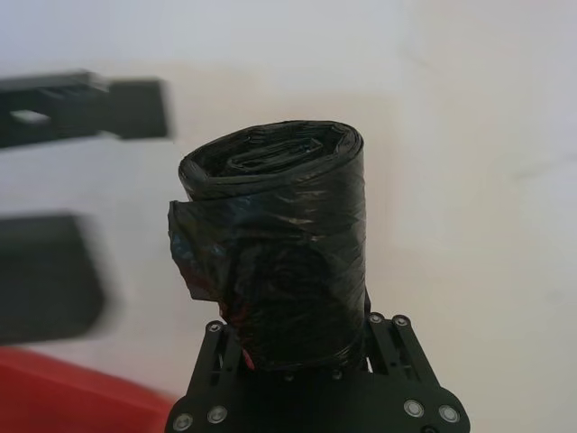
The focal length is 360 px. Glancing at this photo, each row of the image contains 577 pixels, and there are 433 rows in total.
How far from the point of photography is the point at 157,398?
1.013 feet

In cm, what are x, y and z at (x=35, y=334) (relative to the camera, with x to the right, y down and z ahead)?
(-21.3, 10.0, 29.9)

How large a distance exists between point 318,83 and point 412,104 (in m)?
0.046

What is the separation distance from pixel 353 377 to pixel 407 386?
16 mm

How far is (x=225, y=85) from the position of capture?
178 mm

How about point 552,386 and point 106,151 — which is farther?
point 552,386

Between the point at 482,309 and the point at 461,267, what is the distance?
39 mm

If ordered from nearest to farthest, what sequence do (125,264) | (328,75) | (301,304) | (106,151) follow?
1. (301,304)
2. (328,75)
3. (106,151)
4. (125,264)

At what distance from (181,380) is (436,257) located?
0.236 m

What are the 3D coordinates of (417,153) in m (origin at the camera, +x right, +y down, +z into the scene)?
(0.067, -0.032, 0.181)

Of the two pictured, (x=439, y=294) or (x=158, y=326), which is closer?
(x=439, y=294)

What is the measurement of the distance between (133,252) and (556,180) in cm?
25.3

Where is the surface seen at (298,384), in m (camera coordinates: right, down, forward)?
(0.004, 0.053, 0.111)

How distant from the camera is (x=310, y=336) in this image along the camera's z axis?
10.8 cm

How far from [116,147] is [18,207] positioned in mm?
92

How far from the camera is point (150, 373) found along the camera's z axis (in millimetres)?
307

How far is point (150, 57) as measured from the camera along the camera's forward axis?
177 mm

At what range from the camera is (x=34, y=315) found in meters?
0.287

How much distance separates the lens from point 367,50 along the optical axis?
0.523ft

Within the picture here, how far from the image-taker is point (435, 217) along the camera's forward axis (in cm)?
20.0

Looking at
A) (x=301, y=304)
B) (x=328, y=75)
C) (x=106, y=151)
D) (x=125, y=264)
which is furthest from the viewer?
(x=125, y=264)

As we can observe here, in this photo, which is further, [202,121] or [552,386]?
[552,386]

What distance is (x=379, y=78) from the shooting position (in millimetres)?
165
